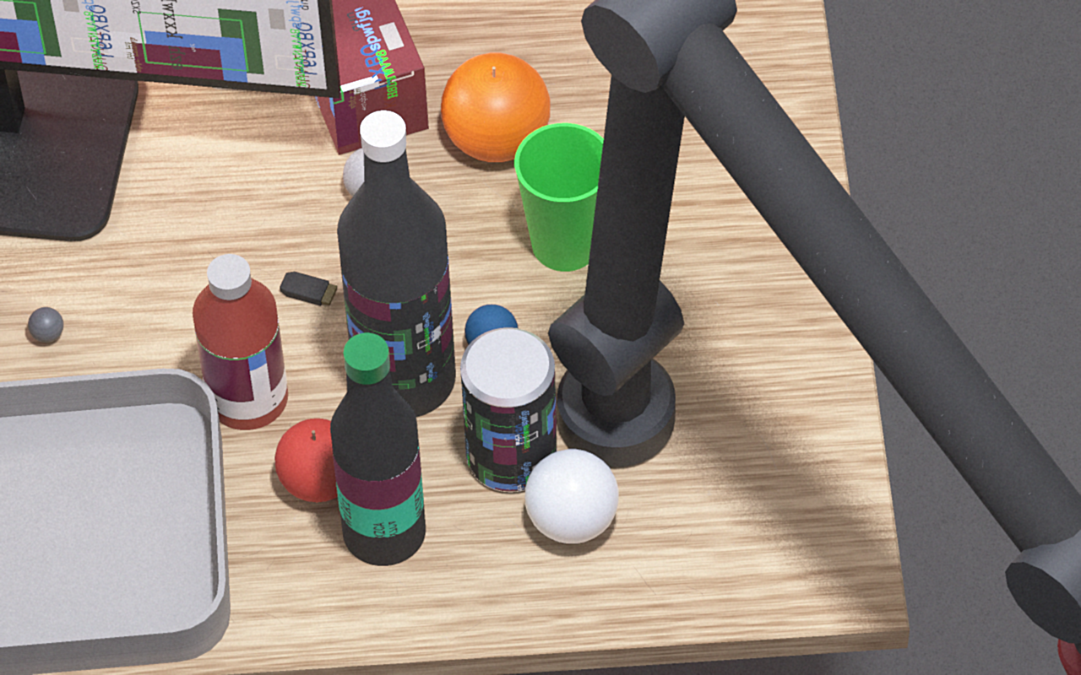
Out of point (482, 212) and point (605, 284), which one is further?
point (482, 212)

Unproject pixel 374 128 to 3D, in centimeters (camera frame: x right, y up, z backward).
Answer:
(-11.1, 14.0, -247.9)

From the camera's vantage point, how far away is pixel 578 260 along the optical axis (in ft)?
9.078

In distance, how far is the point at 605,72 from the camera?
288.3 centimetres

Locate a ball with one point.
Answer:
[46, 324]

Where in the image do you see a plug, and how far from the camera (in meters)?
[307,288], 2.763 meters

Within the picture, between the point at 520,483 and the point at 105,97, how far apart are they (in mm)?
481

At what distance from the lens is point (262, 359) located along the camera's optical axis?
2639mm

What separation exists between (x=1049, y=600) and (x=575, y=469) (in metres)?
0.452

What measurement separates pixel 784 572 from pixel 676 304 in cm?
20.9

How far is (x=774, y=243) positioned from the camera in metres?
2.790

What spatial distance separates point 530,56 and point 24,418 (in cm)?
49.7

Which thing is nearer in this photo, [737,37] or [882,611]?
[882,611]

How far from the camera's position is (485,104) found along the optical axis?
9.114 feet

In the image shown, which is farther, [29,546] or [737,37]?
[737,37]

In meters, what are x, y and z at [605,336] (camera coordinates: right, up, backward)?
(0.045, 0.001, -2.566)

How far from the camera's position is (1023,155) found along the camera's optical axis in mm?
4001

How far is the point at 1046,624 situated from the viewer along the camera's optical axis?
2282mm

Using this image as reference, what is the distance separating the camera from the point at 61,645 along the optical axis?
8.415 ft
